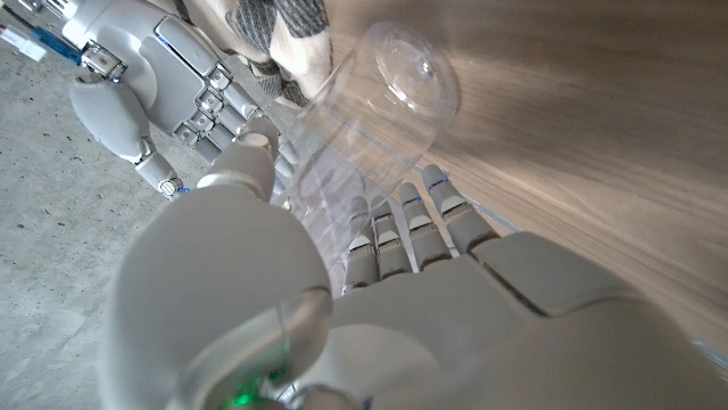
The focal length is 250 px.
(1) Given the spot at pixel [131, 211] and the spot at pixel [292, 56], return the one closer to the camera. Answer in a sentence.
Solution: I'd say the spot at pixel [292, 56].
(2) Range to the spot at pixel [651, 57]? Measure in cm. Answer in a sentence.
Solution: I'd estimate 7.1 cm.
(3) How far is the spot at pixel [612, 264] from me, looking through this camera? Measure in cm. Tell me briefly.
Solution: Approximately 15.9 cm.
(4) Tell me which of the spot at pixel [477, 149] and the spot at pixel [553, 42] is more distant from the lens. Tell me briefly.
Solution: The spot at pixel [477, 149].
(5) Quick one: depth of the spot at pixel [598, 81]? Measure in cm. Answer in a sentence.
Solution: I'd estimate 8.5 cm.
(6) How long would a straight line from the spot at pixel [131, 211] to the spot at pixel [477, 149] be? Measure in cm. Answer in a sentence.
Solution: I get 83.9 cm.
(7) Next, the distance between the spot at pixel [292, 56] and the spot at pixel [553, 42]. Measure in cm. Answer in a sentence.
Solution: They're about 18.9 cm apart.
